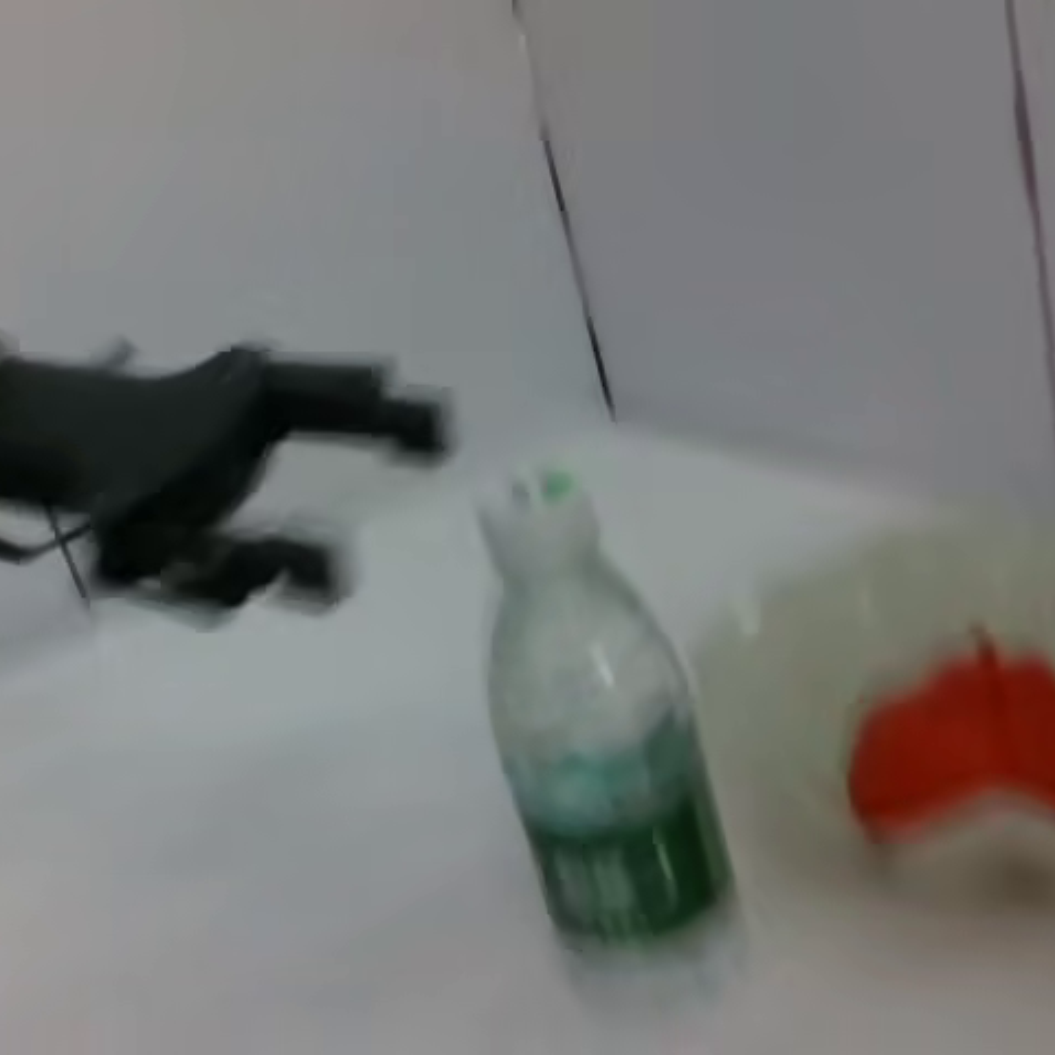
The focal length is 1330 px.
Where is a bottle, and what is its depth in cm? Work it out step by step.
Position in the image: (587, 682)
Endpoints: (501, 760), (691, 712)
Size in pixels = sqrt((691 - 501)**2 + (760 - 712)**2) = 196 px
Physical size ~ 5.7 cm
Distance from the camera = focal length * physical size / size in pixels = 1330 * 5.7 / 196 = 38.7 cm
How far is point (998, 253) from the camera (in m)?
0.593
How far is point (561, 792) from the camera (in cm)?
38.6
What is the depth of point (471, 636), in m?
0.643
